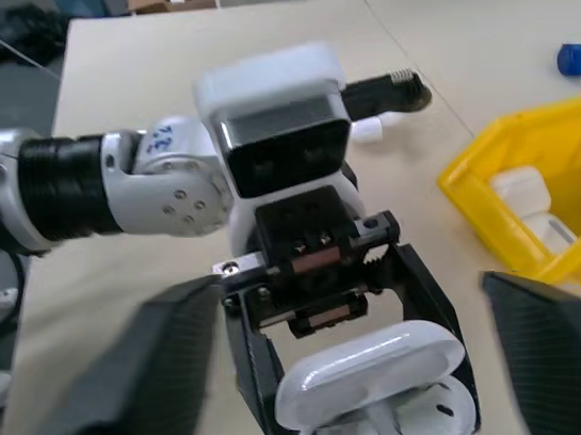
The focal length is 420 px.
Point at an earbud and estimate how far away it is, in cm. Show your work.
Location: (437, 414)
Endpoints: (397, 430), (472, 401)
Apparent span = sqrt((472 - 397)^2 + (430 - 401)^2) = 80 px
Actual span: about 2.5 cm
Depth = focal length * actual span / apparent span = 420 * 2.5 / 80 = 13.1 cm
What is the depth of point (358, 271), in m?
0.183
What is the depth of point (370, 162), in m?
0.408
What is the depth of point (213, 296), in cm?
9.4
